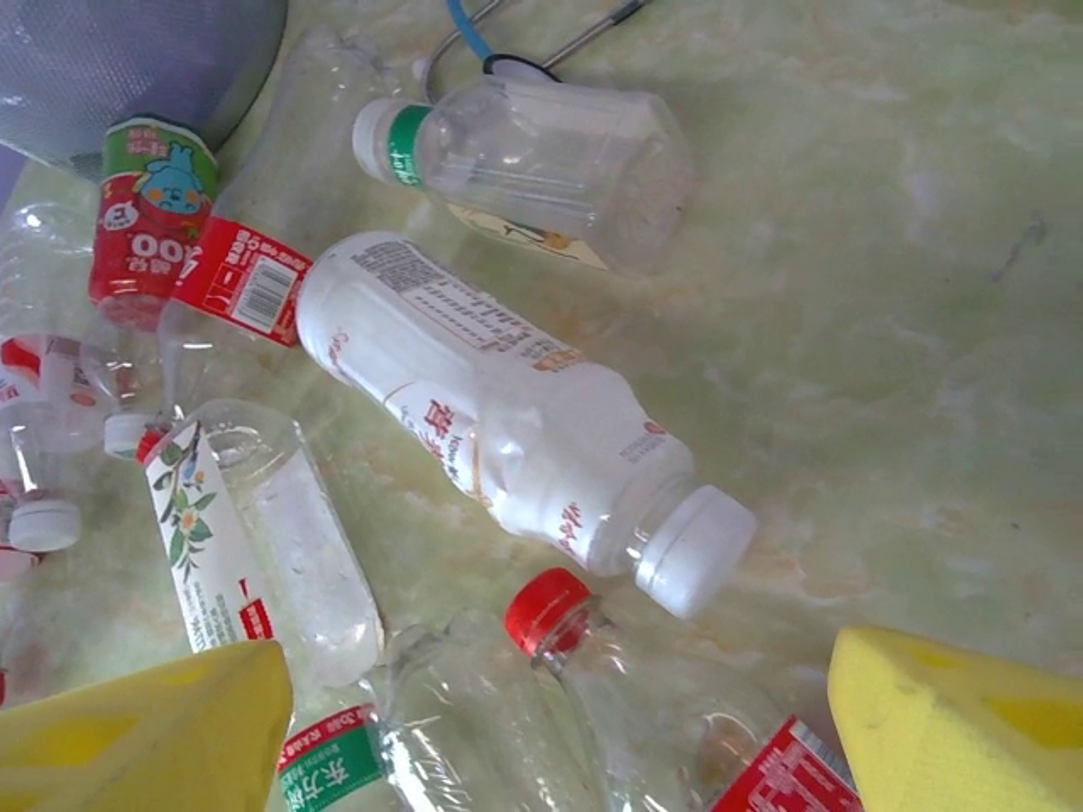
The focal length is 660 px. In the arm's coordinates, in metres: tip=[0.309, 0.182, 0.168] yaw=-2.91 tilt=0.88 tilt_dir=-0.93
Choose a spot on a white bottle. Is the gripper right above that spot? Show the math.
White bottle: at (489, 398)
Going straight down, the gripper lands at: (755, 650)
Offset right in the image ≈ -0.064 m
Offset up in the image ≈ 0.081 m
Image right, in the arm's axes = (cos(yaw), sin(yaw)) = (cos(-2.91), sin(-2.91)) = (-0.973, -0.230)
Image up, in the arm's axes = (-sin(yaw), cos(yaw)) = (0.230, -0.973)
Move = offset right × image right + offset up × image up = -0.064 × (-0.973, -0.230) + 0.081 × (0.230, -0.973) = (0.081, -0.064) m
Goal = tip + move = (0.309, 0.182) + (0.081, -0.064) = (0.390, 0.118) m
Distance to move = √(0.081² + (-0.064)²) = 0.103 m
Lined up (within 0.02 m)? 0.103 ≥ 0.02, so no
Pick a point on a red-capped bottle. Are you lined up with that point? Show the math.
Red-capped bottle: at (547, 613)
Going straight down, the gripper lands at: (755, 650)
Offset right in the image ≈ -0.056 m
Offset up in the image ≈ 0.013 m
Image right, in the arm's axes = (cos(yaw), sin(yaw)) = (cos(-2.91), sin(-2.91)) = (-0.973, -0.230)
Image up, in the arm's axes = (-sin(yaw), cos(yaw)) = (0.230, -0.973)
Move = offset right × image right + offset up × image up = -0.056 × (-0.973, -0.230) + 0.013 × (0.230, -0.973) = (0.057, 0.000) m
Goal = tip + move = (0.309, 0.182) + (0.057, 0.000) = (0.366, 0.182) m
Distance to move = √(0.057² + 0.000²) = 0.057 m
Lined up (within 0.02 m)? 0.057 ≥ 0.02, so no
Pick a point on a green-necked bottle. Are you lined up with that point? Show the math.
Green-necked bottle: at (542, 161)
Going straight down, the gripper lands at: (755, 650)
Offset right in the image ≈ -0.048 m
Offset up in the image ≈ 0.181 m
Image right, in the arm's axes = (cos(yaw), sin(yaw)) = (cos(-2.91), sin(-2.91)) = (-0.973, -0.230)
Image up, in the arm's axes = (-sin(yaw), cos(yaw)) = (0.230, -0.973)
Move = offset right × image right + offset up × image up = -0.048 × (-0.973, -0.230) + 0.181 × (0.230, -0.973) = (0.088, -0.165) m
Goal = tip + move = (0.309, 0.182) + (0.088, -0.165) = (0.397, 0.017) m
Distance to move = √(0.088² + (-0.165)²) = 0.187 m
Lined up (within 0.02 m)? 0.187 ≥ 0.02, so no
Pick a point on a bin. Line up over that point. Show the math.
Bin: at (137, 51)
Going straight down, the gripper lands at: (755, 650)
Offset right in the image ≈ -0.291 m
Offset up in the image ≈ 0.334 m
Image right, in the arm's axes = (cos(yaw), sin(yaw)) = (cos(-2.91), sin(-2.91)) = (-0.973, -0.230)
Image up, in the arm's axes = (-sin(yaw), cos(yaw)) = (0.230, -0.973)
Move = offset right × image right + offset up × image up = -0.291 × (-0.973, -0.230) + 0.334 × (0.230, -0.973) = (0.360, -0.258) m
Goal = tip + move = (0.309, 0.182) + (0.360, -0.258) = (0.669, -0.076) m
Distance to move = √(0.360² + (-0.258)²) = 0.443 m
Already lined up (within 0.02 m)? 0.443 ≥ 0.02, so no
